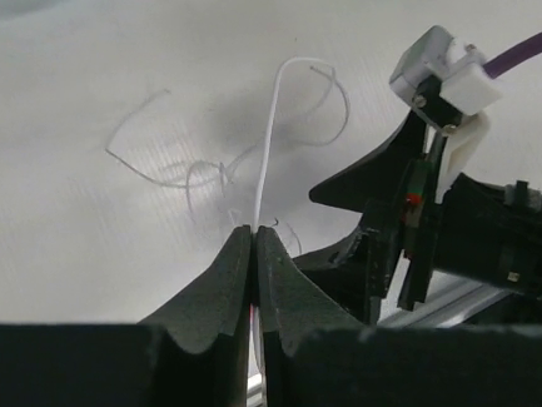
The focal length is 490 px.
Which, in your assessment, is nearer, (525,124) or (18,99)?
(18,99)

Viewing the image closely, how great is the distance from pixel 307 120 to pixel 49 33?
22.0 centimetres

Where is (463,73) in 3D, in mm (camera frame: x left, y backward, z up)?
(-82, -208, 56)

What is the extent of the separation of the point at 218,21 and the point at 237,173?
128 mm

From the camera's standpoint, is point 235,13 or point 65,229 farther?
point 235,13

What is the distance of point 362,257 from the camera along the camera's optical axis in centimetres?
25.7

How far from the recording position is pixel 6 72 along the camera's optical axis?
355 mm

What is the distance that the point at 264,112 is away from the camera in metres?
0.421

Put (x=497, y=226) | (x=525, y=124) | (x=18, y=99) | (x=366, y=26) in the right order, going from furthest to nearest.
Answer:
(x=525, y=124) → (x=366, y=26) → (x=18, y=99) → (x=497, y=226)

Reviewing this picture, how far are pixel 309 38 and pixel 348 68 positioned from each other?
0.148 ft

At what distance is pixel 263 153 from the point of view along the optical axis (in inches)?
16.58

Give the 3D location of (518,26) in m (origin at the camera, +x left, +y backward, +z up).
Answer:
(-0.257, -0.503, 0.183)

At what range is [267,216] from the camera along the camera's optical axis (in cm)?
42.6

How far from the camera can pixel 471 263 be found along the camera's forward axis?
10.51 inches

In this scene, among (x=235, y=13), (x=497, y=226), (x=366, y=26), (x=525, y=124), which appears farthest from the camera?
(x=525, y=124)

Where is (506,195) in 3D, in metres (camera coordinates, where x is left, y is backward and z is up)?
(-0.124, -0.261, 0.004)

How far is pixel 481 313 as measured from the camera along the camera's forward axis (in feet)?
1.658

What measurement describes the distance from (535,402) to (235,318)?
2.16 inches

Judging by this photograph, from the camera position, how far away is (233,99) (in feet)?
1.349

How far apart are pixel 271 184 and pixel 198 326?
1.151 feet

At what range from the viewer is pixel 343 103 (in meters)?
0.444

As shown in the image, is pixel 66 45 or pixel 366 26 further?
pixel 366 26

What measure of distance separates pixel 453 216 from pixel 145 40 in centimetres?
27.0
